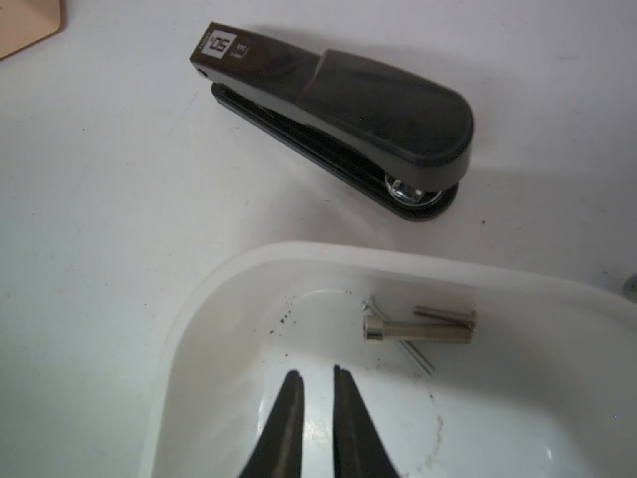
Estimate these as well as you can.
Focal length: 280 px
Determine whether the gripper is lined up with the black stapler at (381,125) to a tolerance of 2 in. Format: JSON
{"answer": false}

